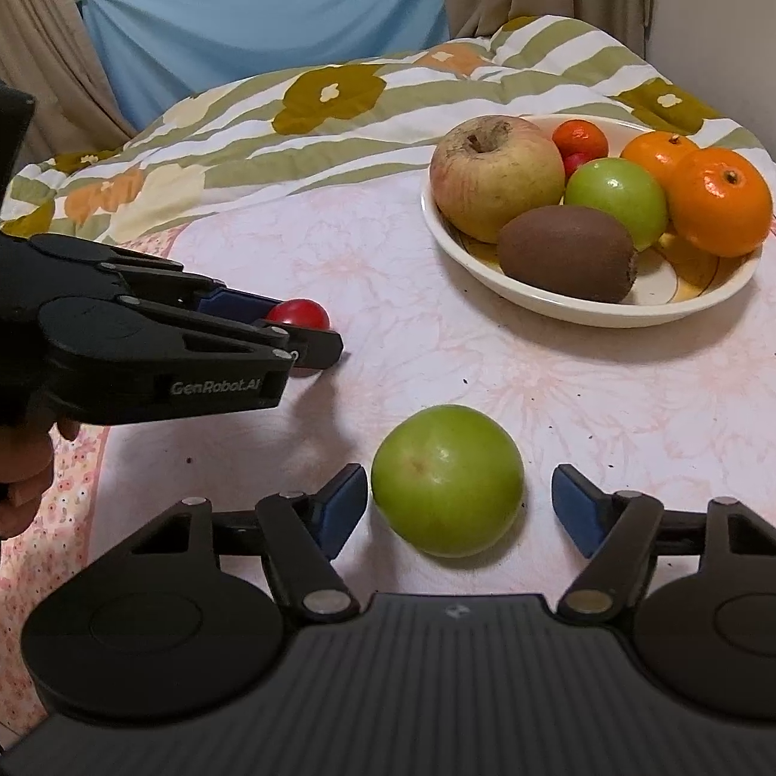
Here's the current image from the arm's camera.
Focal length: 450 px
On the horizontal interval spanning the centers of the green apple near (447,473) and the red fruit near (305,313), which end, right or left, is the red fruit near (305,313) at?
Left
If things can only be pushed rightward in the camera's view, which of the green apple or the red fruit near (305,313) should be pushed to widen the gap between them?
The green apple
